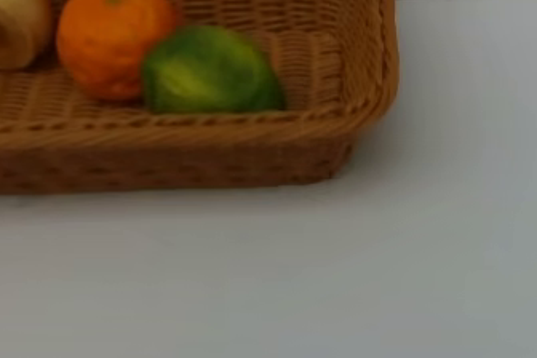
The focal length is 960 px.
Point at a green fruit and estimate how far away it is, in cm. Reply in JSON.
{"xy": [208, 67], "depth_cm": 50.6}
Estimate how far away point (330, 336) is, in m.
0.473
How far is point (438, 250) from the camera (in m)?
0.509
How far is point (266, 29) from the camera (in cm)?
63.5
